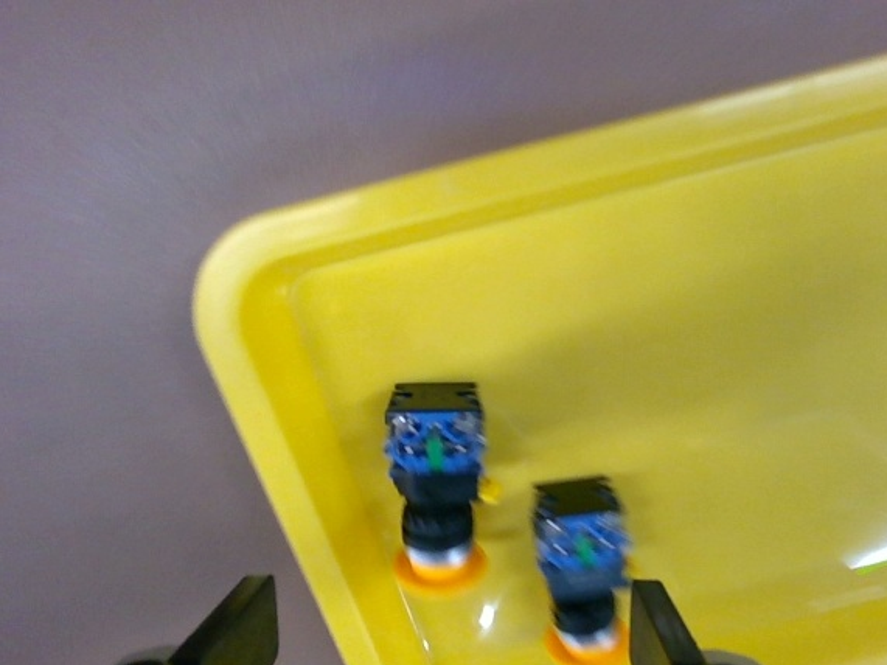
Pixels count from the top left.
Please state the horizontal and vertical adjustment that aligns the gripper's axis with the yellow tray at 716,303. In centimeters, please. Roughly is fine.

Right: 10 centimeters, then up: 8 centimeters

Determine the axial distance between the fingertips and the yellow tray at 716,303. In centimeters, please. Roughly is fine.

~8 centimeters

